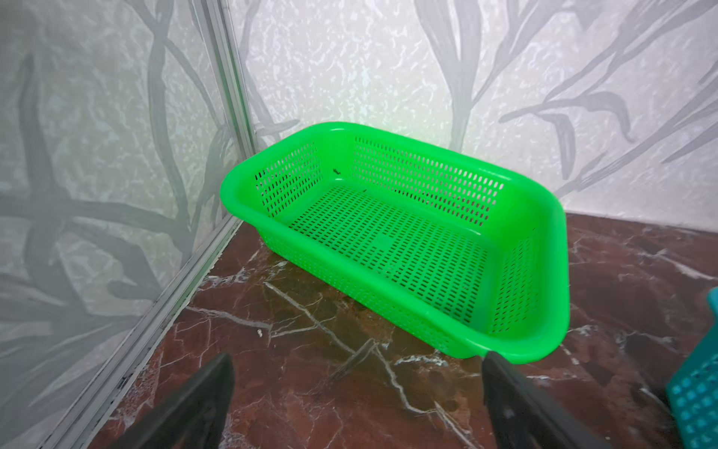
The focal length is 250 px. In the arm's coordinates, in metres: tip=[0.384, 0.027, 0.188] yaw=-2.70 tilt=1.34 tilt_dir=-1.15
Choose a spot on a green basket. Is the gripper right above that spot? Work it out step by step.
Green basket: at (435, 234)
Going straight down, the gripper lands: below the picture
Offset right in the picture ≈ 0.136 m
Offset up in the picture ≈ 0.245 m
Picture right, in the arm's axes = (cos(yaw), sin(yaw)) = (cos(-2.70), sin(-2.70)) = (-0.904, -0.427)
Picture up, in the arm's axes = (-sin(yaw), cos(yaw)) = (0.427, -0.904)
Move = offset right × picture right + offset up × picture up = 0.136 × (-0.904, -0.427) + 0.245 × (0.427, -0.904) = (-0.018, -0.280) m
Goal = tip + move = (0.384, 0.027) + (-0.018, -0.280) = (0.366, -0.253) m
Length of the move = √((-0.018)² + (-0.280)²) = 0.281 m
Lined up (within 0.02 m)? 0.281 ≥ 0.02, so no
